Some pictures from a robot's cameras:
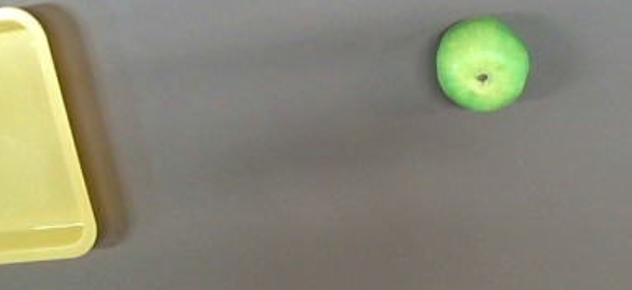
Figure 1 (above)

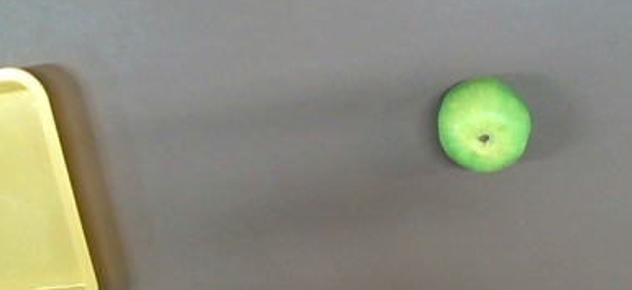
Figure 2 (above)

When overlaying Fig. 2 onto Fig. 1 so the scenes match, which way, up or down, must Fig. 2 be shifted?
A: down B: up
B

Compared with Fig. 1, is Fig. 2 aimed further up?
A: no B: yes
B

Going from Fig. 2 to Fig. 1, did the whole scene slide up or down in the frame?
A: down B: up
B

